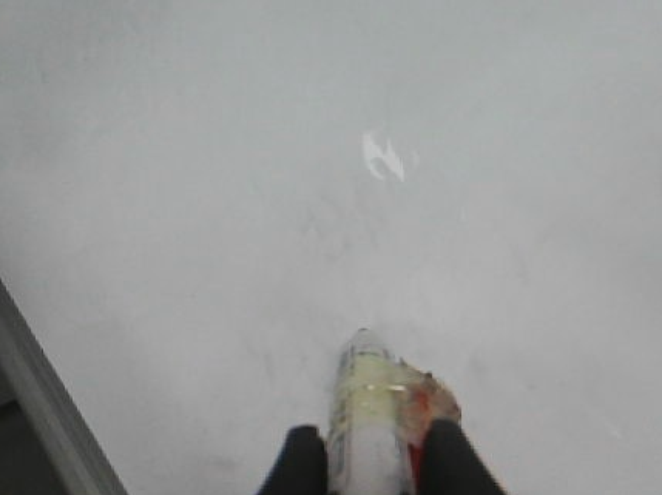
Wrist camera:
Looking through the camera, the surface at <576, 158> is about 8.2 in away.
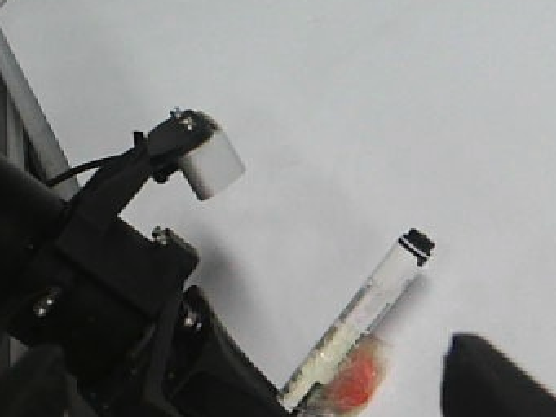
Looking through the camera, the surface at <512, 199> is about 14.3 in away.
